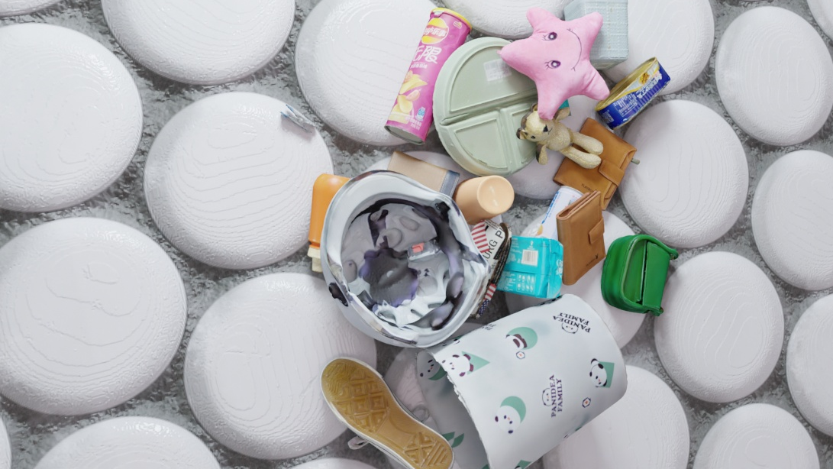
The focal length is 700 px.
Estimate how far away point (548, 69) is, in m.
1.077
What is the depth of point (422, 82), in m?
1.083
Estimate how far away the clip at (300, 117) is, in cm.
107.8
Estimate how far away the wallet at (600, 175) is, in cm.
121.5
